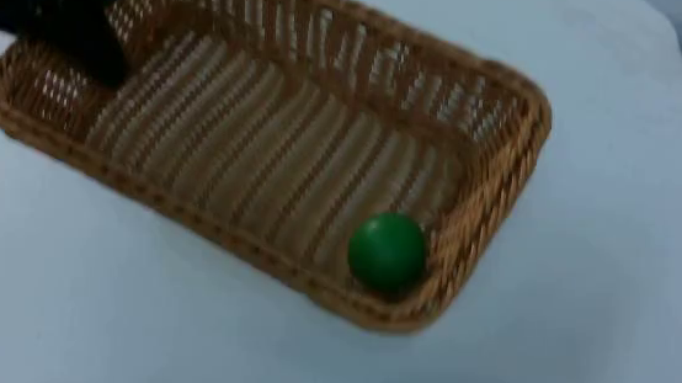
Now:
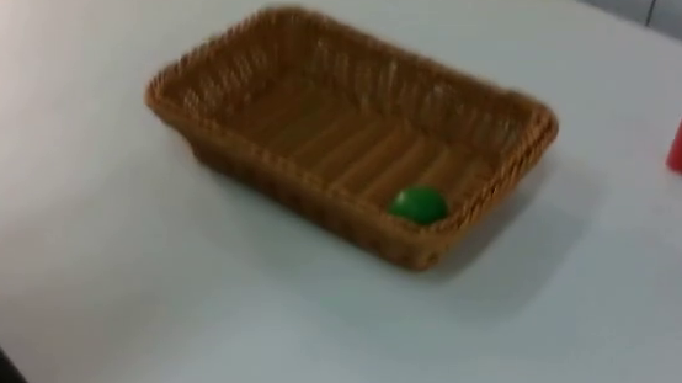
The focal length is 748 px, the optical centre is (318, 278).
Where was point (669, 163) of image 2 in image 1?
out of view
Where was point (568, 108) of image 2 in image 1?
[668, 287]
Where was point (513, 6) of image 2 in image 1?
[624, 90]
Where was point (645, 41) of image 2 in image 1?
out of view
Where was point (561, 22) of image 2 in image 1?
[680, 128]
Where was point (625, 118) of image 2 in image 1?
out of view
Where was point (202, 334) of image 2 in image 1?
out of view
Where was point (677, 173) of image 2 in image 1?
out of view
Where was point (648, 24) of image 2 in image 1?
out of view
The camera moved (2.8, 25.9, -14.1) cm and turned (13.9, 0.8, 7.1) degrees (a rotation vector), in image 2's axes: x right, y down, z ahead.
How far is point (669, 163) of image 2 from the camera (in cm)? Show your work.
In image 1: out of view, so can't triangulate
Depth by eye ≈ 61.6 cm
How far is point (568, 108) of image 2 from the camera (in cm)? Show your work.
In image 1: (668, 287)
Lens distortion: small
Corrected for the turn = (668, 287) rotated by (-13.9, -0.8, -7.1) degrees = (674, 427)
Parallax in y = 427 - 108 = 319 px
Pixels from centre = 427 - 278 = 149 px
Depth = (focal length * move down - pixels from centre * move ahead) / parallax = (748 * 25.9 - 149 * (-14.1)) / 319 = (19373.2 - (-2100.9)) / 319 = 21474.1 / 319 = 67.3 cm
